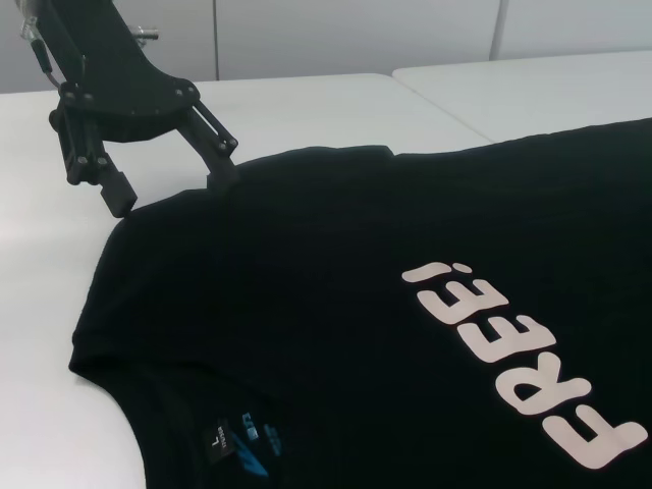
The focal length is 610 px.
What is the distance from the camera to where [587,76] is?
2.866 ft

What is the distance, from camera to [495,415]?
32.5 cm

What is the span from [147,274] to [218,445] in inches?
6.10

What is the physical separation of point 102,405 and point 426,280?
220mm

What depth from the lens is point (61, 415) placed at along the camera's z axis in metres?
0.31

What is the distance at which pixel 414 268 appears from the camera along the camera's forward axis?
439 mm

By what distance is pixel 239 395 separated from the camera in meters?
0.33

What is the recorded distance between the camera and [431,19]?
2.915ft

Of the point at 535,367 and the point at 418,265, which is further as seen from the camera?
the point at 418,265

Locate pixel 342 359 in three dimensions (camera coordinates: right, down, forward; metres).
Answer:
(0.006, 0.065, 0.355)

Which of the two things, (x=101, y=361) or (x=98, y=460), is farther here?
(x=101, y=361)

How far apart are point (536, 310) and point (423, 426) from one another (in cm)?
13.3

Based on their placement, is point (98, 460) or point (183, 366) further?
point (183, 366)

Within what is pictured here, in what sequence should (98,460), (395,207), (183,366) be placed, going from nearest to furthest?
(98,460), (183,366), (395,207)

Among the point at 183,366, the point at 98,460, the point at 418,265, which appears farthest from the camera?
the point at 418,265

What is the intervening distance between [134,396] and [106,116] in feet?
0.57

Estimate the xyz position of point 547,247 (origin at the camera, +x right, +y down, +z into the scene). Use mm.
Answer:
(164, 0, 473)

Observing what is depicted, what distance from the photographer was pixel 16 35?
0.77m

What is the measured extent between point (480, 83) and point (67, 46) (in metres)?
0.58

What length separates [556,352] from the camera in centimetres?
36.8

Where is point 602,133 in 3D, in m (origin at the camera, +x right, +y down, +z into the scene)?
(0.294, -0.123, 0.678)

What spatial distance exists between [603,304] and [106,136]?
34.4cm

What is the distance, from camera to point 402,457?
11.73 inches
